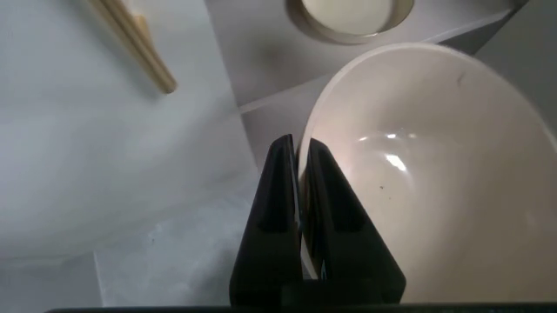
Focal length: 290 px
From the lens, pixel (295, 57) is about 316 mm away.
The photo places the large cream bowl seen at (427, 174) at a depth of 170 mm.
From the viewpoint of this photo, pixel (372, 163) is 171 mm away.
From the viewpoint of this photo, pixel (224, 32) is 323 mm away.
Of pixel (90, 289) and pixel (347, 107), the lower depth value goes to pixel (347, 107).
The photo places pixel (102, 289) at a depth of 603 mm.
